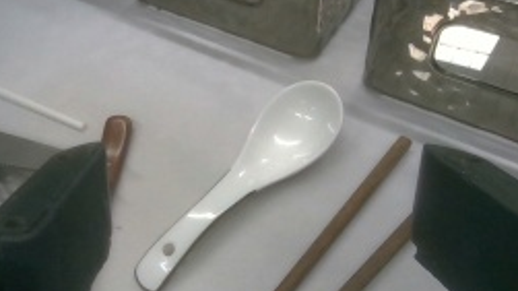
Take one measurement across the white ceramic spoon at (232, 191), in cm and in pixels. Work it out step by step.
Real size ~ 14.0 cm
Opposite edges: (140, 284), (332, 92)
Size in the image = sqrt((332 - 140)**2 + (284 - 92)**2) = 272 px
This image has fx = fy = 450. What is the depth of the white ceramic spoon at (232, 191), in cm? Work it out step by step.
Distance = focal length * real size / size in the image = 450 * 14.0 / 272 = 23.2 cm
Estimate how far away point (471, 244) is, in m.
0.082
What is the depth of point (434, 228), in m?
0.093
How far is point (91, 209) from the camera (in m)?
0.086
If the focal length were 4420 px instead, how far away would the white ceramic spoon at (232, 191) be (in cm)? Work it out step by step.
Distance = focal length * real size / size in the image = 4420 * 14.0 / 272 = 227.5 cm
